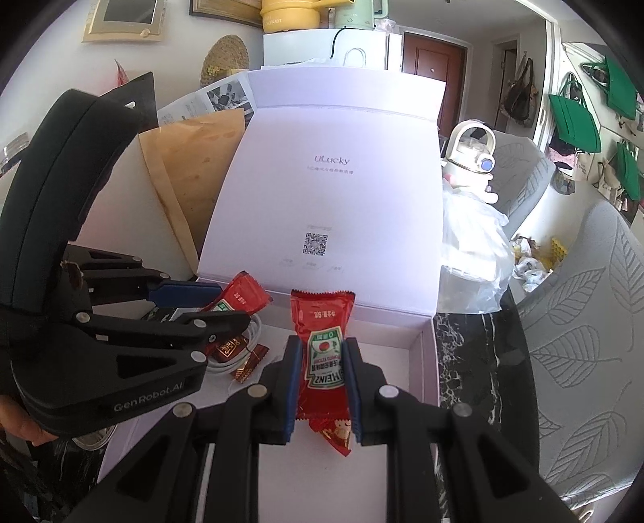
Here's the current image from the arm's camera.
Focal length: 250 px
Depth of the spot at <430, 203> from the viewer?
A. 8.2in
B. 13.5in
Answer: A
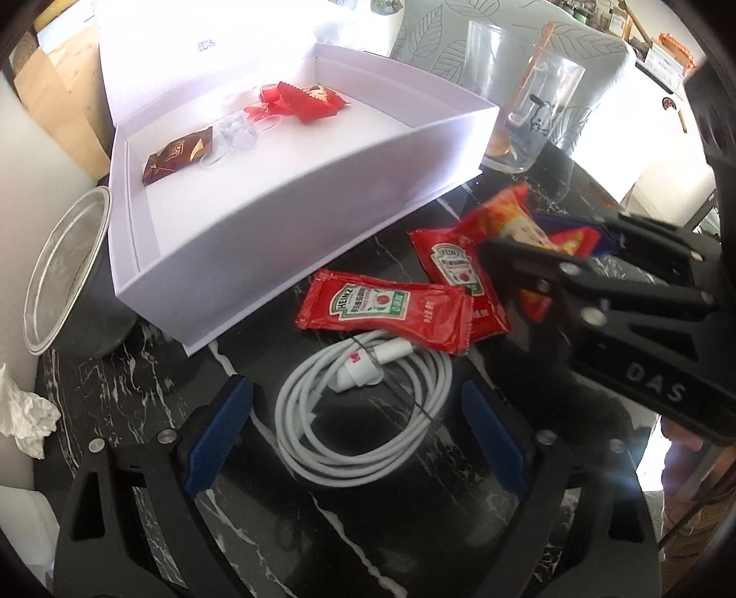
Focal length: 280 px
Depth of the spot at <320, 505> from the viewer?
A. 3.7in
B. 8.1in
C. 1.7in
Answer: A
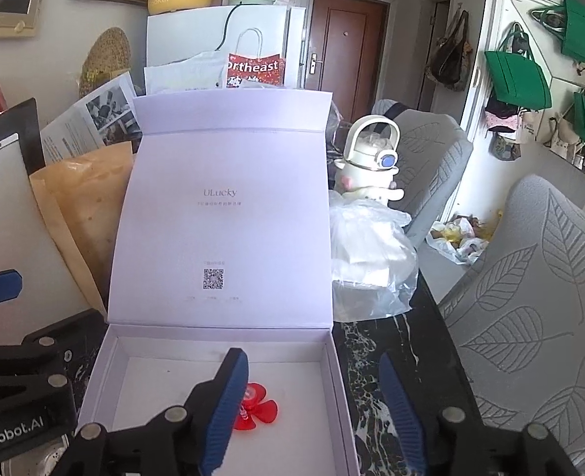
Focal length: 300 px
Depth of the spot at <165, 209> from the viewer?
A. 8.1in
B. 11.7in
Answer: B
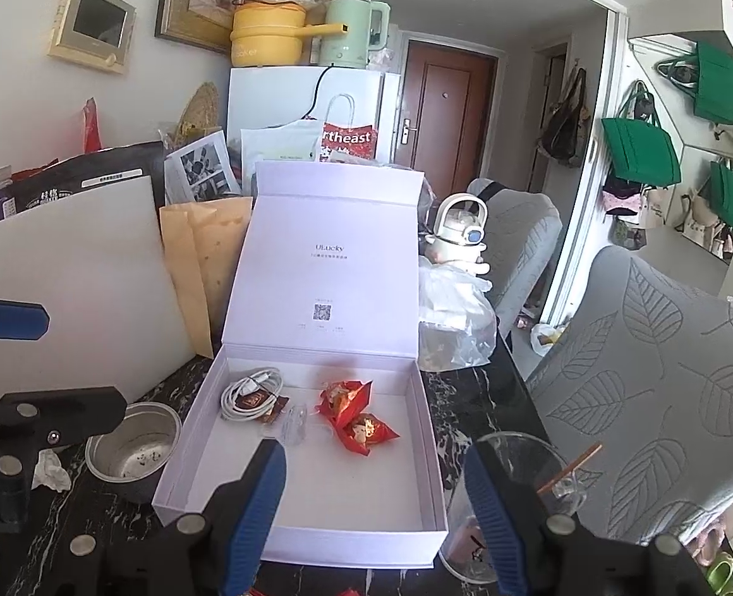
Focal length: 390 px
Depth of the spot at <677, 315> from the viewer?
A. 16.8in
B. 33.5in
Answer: A
